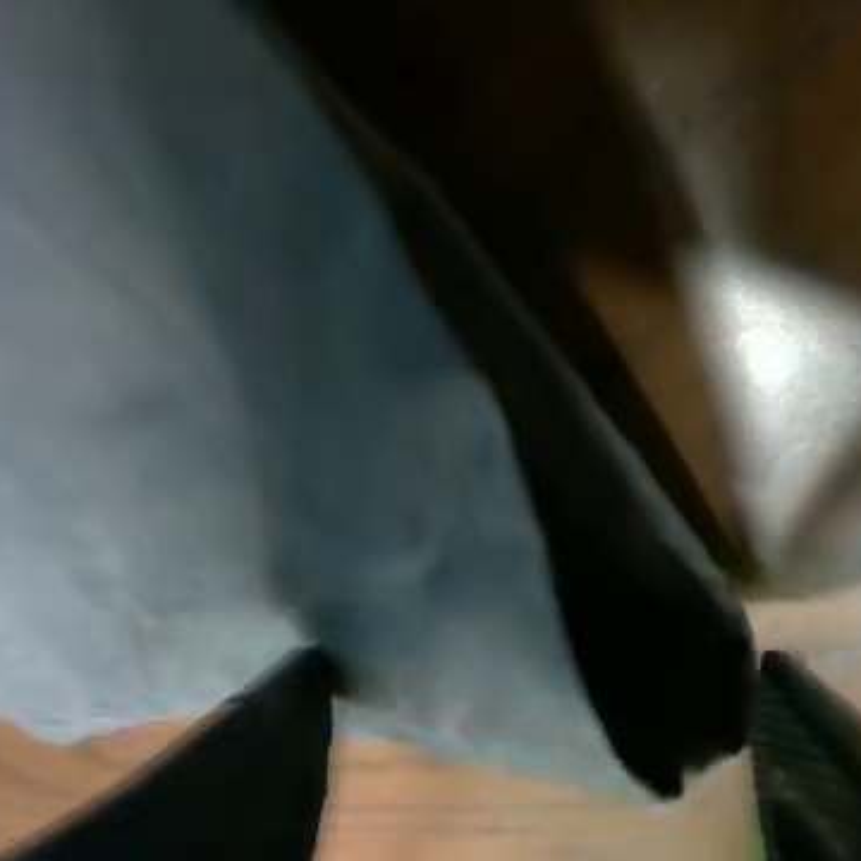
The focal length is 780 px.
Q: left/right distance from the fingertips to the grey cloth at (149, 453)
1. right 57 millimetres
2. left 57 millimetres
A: 2
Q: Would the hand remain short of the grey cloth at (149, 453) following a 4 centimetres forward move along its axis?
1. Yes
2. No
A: 2
